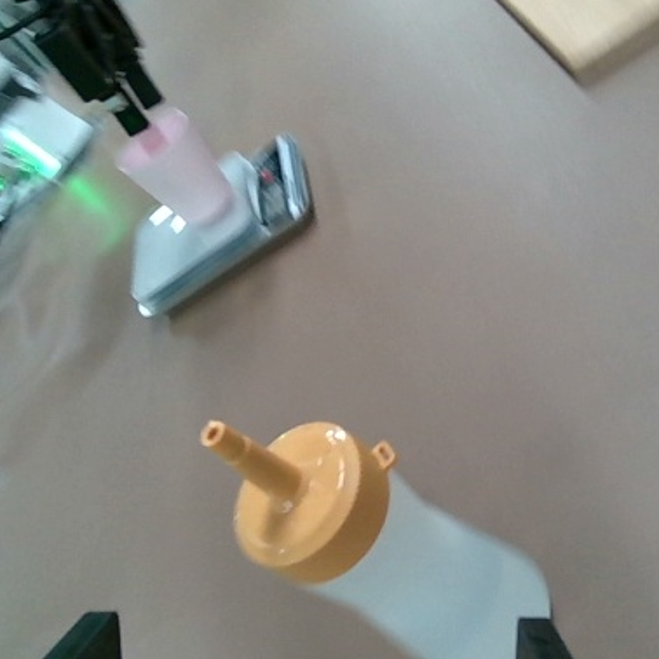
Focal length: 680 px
Grasp planning: width of the pink cup at (168, 159)?
Answer: That'd be about 6.5 centimetres.
Could you work out the distance between the pink cup at (168, 159) and the bottle at (332, 520)?
Answer: Close to 47.1 centimetres.
Tell which is farther away: the bottle at (332, 520) or the pink cup at (168, 159).
Answer: It's the pink cup.
